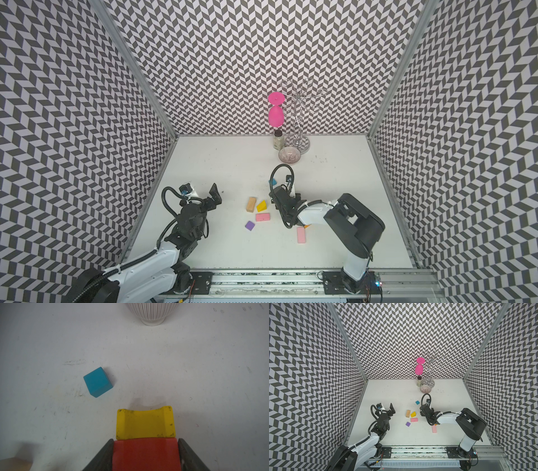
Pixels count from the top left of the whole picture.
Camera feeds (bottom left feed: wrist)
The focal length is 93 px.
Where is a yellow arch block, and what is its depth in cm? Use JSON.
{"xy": [145, 424], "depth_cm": 9.9}
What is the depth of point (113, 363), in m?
0.16
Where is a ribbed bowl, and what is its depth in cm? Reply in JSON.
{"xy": [152, 313], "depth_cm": 13.1}
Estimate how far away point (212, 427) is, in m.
0.11
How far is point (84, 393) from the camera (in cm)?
14.2
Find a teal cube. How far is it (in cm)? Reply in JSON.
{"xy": [98, 382], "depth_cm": 12.8}
